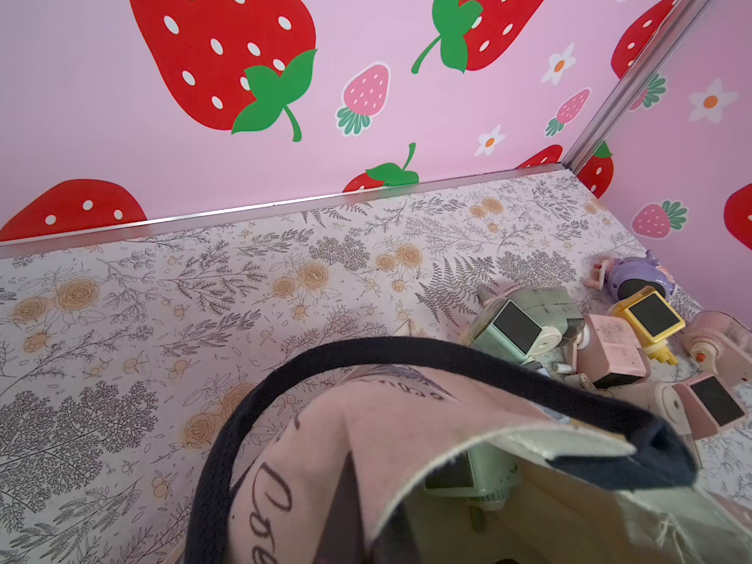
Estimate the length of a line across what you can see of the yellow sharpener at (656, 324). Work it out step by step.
True size ≈ 5.5 cm
Edge pixels: (639, 340), (673, 309)
Size in the image = sqrt((673 - 639)^2 + (340 - 309)^2) = 46 px
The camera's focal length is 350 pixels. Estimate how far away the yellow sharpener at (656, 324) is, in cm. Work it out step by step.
Depth = focal length * true size / size in the image = 350 * 5.5 / 46 = 41.8 cm
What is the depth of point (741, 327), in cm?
47.4
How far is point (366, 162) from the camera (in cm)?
52.9
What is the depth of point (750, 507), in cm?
38.9
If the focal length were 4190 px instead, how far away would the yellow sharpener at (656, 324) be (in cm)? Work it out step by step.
Depth = focal length * true size / size in the image = 4190 * 5.5 / 46 = 501.0 cm
